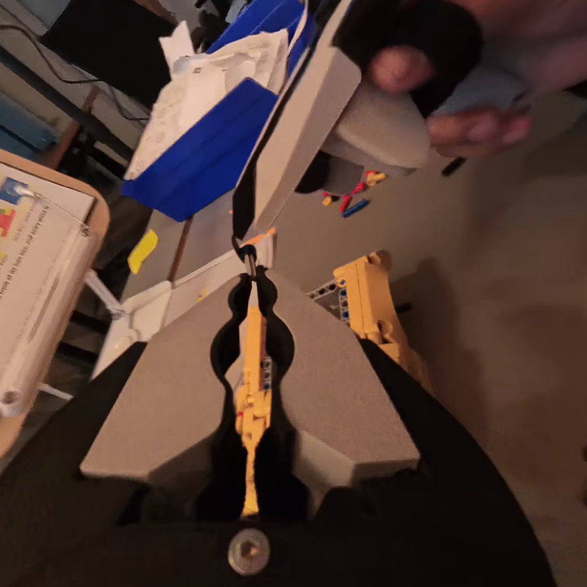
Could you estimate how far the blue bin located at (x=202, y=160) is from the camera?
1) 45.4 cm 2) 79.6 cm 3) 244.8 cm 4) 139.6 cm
1) 45.4 cm

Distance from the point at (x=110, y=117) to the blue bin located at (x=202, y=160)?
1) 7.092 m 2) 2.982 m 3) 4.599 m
3) 4.599 m

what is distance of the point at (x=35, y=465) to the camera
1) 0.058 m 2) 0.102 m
1) 0.058 m

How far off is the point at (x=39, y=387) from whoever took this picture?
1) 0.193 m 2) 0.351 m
2) 0.351 m

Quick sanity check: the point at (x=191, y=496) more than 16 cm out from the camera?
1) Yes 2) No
2) No

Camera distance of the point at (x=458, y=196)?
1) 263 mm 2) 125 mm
1) 263 mm

